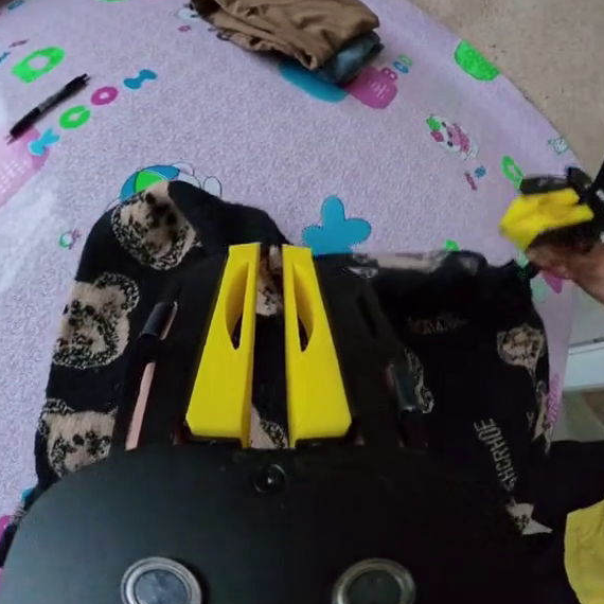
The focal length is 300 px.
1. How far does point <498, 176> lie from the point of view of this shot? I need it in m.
0.464m
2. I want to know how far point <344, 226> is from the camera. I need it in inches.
12.8in
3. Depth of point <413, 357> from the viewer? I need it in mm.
304mm
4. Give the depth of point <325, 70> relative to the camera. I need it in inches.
13.8in
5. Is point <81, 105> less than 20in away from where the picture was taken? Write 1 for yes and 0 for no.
1
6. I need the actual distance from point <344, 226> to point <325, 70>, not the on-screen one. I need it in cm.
25.5cm
